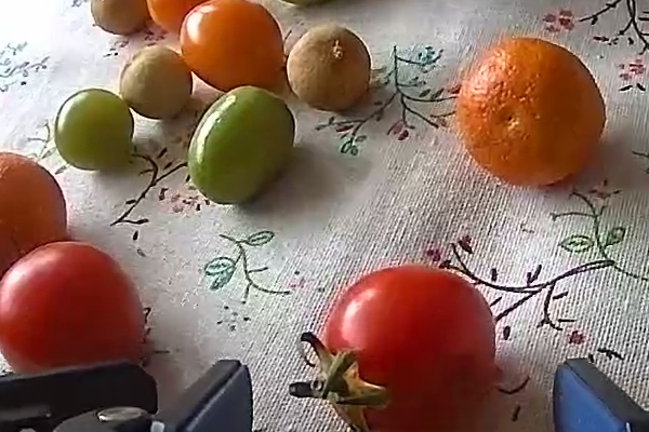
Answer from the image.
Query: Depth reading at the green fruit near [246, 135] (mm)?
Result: The depth is 213 millimetres.
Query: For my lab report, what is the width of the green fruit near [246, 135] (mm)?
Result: About 26 millimetres.
